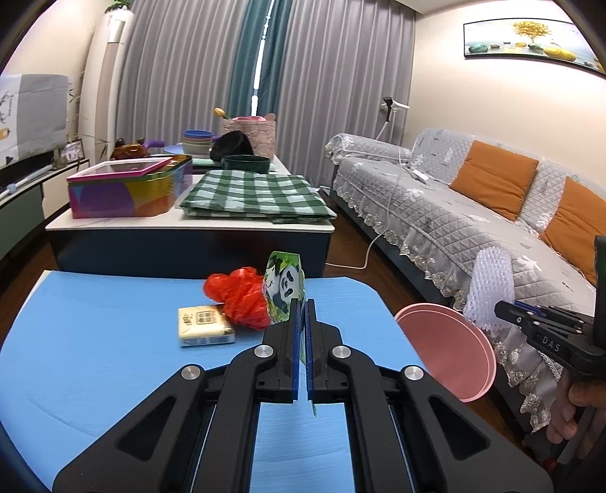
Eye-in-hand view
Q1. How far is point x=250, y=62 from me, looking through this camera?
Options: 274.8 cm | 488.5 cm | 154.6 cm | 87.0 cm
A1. 154.6 cm

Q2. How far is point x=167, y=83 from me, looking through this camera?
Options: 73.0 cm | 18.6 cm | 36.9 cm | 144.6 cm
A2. 144.6 cm

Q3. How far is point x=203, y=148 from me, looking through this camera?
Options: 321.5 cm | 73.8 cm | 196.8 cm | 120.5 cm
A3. 73.8 cm

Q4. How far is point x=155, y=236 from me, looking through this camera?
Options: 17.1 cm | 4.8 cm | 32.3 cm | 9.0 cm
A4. 32.3 cm

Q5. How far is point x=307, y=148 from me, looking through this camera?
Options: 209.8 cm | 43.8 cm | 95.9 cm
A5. 209.8 cm

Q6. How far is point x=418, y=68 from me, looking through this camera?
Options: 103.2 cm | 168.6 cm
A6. 168.6 cm

